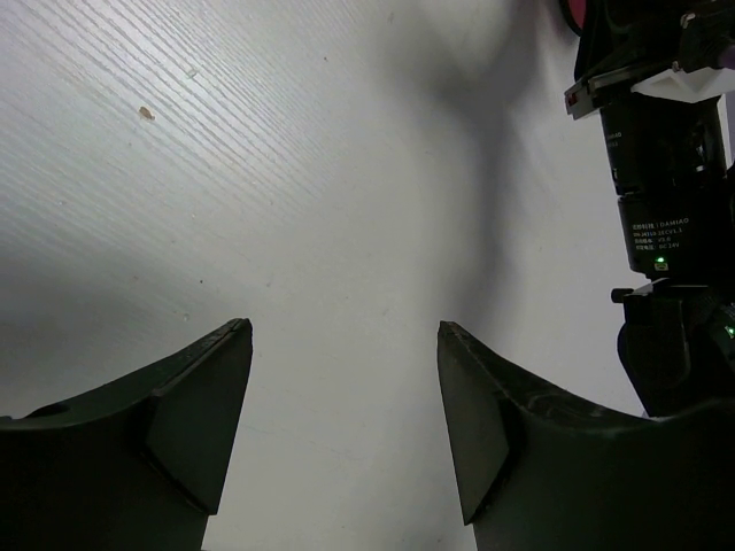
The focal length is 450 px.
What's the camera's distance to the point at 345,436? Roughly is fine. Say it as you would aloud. three hundred forty-five millimetres
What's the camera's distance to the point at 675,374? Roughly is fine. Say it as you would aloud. two hundred sixty-one millimetres
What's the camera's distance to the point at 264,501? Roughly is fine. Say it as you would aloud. three hundred seventeen millimetres
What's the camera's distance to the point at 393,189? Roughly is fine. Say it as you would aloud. three hundred five millimetres
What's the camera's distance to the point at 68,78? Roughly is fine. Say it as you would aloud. one hundred eighty-eight millimetres
